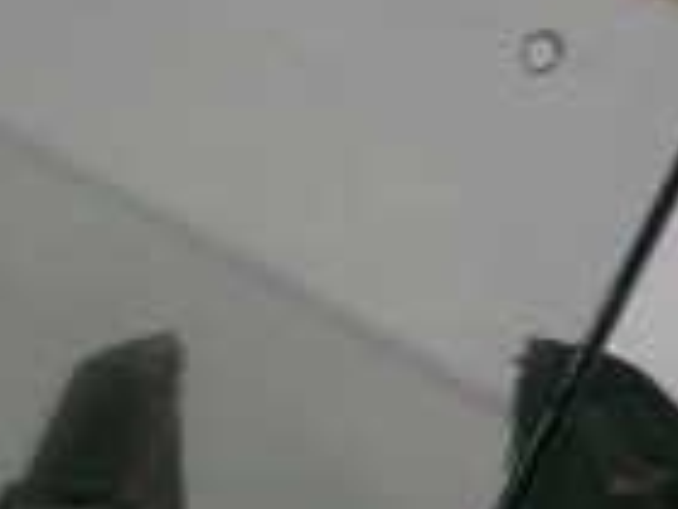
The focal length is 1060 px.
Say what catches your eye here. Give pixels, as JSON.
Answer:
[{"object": "clear lid", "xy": [21, 254]}]

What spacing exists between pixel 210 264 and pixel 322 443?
2.4 centimetres

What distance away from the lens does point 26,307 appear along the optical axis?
0.409 ft

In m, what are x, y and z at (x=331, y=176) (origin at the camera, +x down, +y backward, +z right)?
(-0.008, -0.114, -0.001)

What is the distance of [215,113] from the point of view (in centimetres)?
11.9

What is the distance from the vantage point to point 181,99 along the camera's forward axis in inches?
4.76

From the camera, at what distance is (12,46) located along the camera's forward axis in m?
0.130

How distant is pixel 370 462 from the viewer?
4.49 inches

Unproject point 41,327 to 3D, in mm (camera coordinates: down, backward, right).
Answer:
(9, -122, -35)

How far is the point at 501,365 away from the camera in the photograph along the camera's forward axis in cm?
8.8

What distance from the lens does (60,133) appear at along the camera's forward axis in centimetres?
12.8

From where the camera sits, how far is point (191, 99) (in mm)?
120
